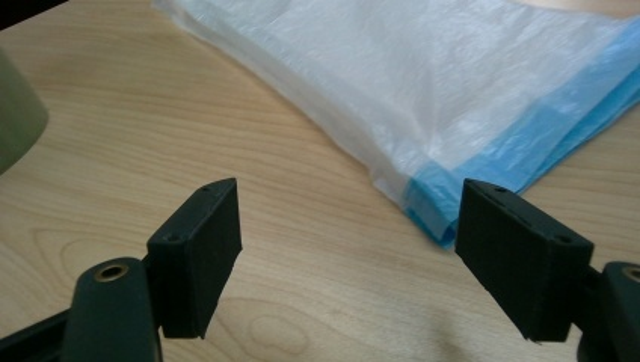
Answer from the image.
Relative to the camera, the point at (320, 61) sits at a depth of 267 millimeters.
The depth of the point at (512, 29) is 242 millimeters.
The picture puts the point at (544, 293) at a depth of 68 millimeters.
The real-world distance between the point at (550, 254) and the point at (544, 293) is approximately 9 millimeters.
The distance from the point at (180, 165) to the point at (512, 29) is 256 millimeters.
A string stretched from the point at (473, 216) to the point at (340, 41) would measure 236 millimeters.
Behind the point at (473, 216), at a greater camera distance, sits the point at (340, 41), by 195 millimeters.
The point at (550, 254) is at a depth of 65 millimeters.
